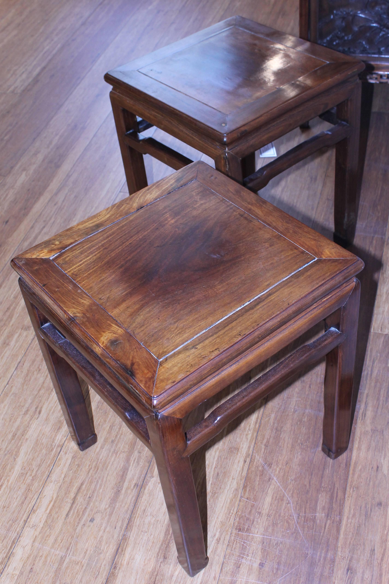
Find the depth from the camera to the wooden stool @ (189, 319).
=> 58 inches
